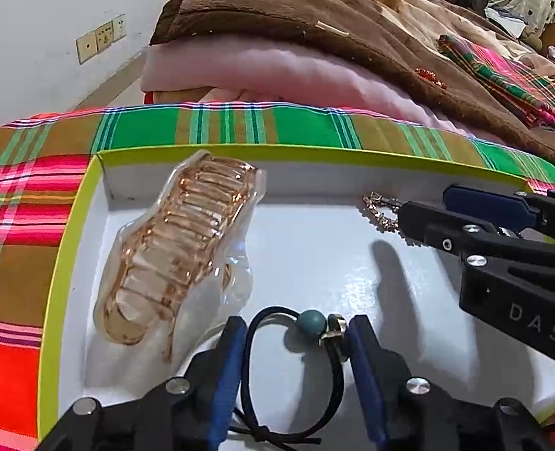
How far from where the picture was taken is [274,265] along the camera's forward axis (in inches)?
5.96

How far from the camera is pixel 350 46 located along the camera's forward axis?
1.054 ft

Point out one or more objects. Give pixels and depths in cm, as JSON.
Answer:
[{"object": "folded plaid cloth", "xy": [510, 81], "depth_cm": 46.7}, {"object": "brown blanket", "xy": [353, 18], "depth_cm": 37.7}, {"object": "gold rhinestone barrette", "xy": [376, 206], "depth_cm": 18.1}, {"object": "teal bead", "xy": [312, 323], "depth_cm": 12.6}]

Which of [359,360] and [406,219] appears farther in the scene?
[406,219]

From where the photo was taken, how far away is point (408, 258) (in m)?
0.164

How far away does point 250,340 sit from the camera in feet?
0.417

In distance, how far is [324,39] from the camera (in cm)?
31.6

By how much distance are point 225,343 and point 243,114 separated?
16.2 cm

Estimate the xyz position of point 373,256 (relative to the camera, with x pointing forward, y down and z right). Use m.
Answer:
(0.162, 0.016, 0.050)

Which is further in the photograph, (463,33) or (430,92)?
(463,33)

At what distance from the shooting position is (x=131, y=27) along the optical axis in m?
0.945

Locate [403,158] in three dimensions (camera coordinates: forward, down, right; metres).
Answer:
(0.167, -0.038, 0.070)

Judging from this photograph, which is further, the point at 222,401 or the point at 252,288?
the point at 252,288

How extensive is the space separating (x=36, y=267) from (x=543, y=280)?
21.3 cm

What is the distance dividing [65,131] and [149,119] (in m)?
0.065

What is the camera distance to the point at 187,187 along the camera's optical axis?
11.3 centimetres

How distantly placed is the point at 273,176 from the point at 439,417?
0.441 ft

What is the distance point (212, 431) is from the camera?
6.4 centimetres
